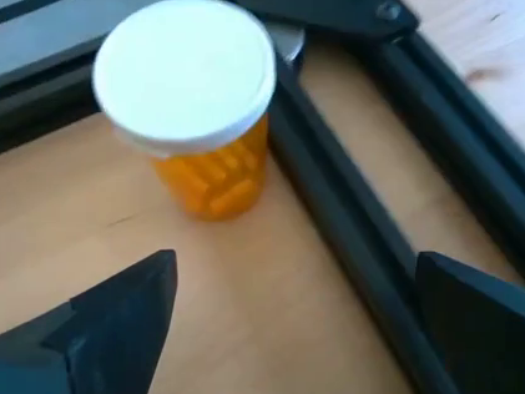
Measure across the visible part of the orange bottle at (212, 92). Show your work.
True size ≈ 4.1 cm
Edge pixels: (146, 148), (272, 43)
Size in pixels = √((272 - 146)² + (148 - 43)²) = 164 px
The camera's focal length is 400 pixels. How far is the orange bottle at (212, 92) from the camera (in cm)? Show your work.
Depth = focal length · true size / size in pixels = 400 · 4.1 / 164 = 10.0 cm
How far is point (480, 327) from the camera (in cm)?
8.4
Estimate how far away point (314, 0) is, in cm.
16.5
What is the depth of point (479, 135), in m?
0.144
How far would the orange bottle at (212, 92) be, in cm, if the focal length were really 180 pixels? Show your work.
Depth = focal length · true size / size in pixels = 180 · 4.1 / 164 = 4.5 cm
